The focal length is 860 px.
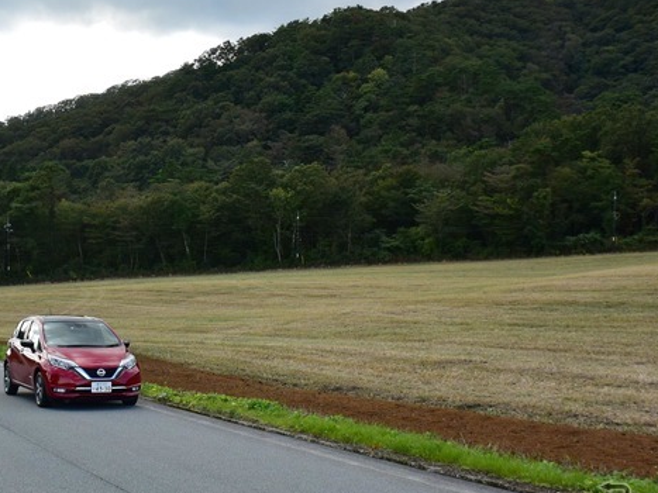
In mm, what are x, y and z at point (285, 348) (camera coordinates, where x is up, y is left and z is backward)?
(-3310, 1416, -27772)

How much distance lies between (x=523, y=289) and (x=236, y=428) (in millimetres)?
29808

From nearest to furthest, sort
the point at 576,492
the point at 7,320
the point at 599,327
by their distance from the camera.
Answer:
the point at 576,492, the point at 599,327, the point at 7,320

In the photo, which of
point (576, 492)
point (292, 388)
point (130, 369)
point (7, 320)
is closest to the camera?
point (576, 492)

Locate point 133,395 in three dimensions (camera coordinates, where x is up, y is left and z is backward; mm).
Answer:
(-2730, 3598, -15756)

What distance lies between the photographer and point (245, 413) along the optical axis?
48.0 ft

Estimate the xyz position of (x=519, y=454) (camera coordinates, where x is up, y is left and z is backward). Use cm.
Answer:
(-269, -246, -1112)

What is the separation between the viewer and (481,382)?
19.0m

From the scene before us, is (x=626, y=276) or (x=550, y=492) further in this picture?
(x=626, y=276)

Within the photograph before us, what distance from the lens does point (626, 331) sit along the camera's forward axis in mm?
26676

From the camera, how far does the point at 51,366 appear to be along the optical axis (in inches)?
615

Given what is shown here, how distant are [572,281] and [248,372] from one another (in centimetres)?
2407

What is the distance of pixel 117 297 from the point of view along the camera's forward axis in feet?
204

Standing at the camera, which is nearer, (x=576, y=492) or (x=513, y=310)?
(x=576, y=492)

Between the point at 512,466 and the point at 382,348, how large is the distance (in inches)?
662

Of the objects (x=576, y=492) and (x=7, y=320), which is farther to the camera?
(x=7, y=320)

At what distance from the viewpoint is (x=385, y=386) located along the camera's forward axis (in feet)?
62.7

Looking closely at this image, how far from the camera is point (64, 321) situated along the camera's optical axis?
17529mm

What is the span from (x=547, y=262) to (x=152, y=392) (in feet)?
176

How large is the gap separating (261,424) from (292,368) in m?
9.23

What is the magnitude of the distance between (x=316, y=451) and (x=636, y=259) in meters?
53.2

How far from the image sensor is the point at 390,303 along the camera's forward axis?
139 ft

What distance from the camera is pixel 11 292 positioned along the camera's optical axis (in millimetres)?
79220
